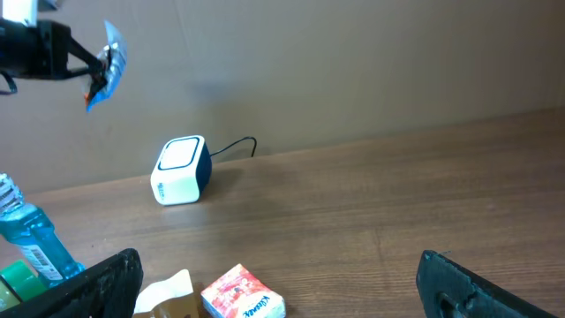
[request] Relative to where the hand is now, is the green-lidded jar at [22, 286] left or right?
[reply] Left
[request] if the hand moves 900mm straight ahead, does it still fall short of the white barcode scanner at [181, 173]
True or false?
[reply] False
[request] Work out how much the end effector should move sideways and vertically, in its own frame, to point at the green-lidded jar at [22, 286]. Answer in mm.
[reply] Left 297mm and down 198mm
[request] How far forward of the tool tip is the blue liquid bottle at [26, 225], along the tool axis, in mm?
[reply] 175mm
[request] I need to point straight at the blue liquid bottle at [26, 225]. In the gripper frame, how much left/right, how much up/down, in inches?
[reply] Left 10.8in and down 4.8in
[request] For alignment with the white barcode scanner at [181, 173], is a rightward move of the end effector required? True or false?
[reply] False
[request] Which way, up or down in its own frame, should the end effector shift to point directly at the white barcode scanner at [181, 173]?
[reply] Down
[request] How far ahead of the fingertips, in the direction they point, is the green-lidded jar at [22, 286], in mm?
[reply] 162mm
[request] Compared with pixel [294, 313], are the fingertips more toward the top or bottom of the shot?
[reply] Top
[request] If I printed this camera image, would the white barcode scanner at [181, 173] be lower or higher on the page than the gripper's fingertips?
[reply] Higher
